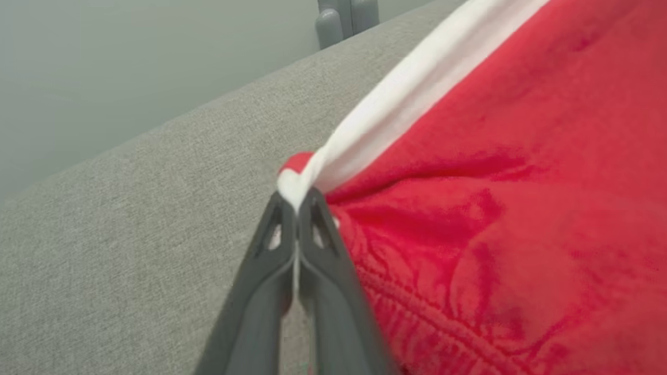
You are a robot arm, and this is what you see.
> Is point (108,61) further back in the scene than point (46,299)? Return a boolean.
True
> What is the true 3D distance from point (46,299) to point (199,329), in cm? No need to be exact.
9 cm.
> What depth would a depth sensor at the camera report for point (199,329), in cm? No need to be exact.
17 cm.
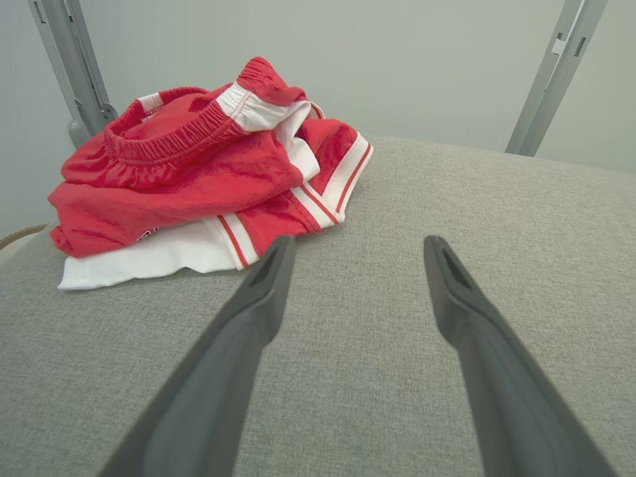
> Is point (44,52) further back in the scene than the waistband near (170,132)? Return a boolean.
True
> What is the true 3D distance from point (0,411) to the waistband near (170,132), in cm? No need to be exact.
18 cm.
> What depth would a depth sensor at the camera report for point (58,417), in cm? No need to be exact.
18 cm.
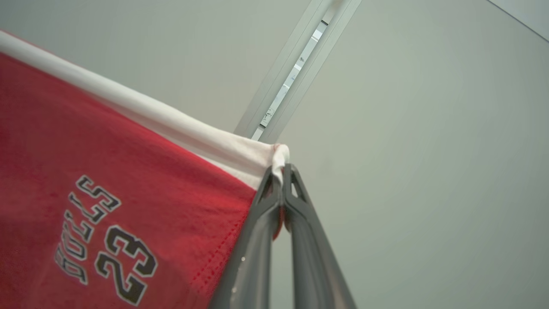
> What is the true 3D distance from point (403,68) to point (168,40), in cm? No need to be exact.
51 cm.
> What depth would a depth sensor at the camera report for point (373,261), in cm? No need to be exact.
48 cm.
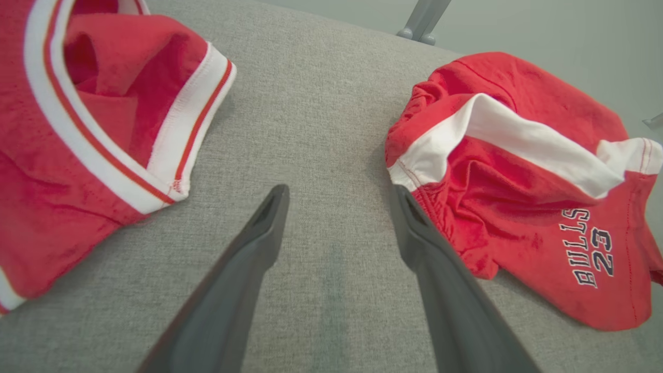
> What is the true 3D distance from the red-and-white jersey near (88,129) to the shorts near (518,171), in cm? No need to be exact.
23 cm.
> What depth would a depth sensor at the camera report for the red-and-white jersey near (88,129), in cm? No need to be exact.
11 cm.
